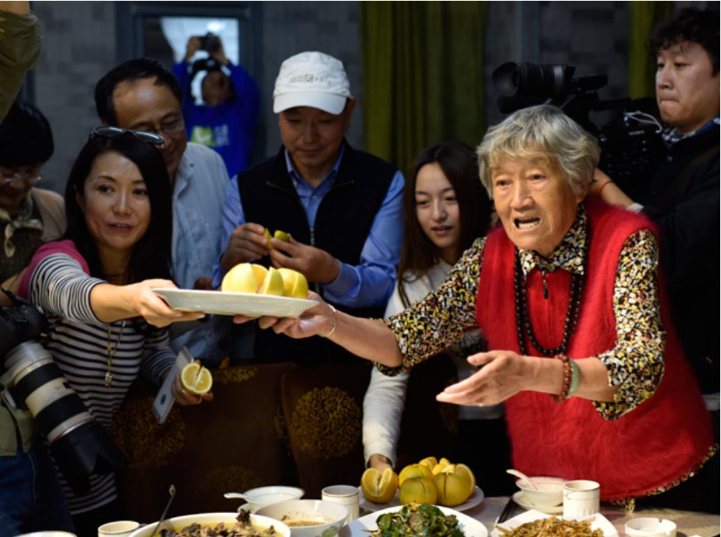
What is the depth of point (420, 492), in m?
1.745
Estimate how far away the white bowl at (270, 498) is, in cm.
176.6
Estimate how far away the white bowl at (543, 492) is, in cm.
172.0
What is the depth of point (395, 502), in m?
1.802
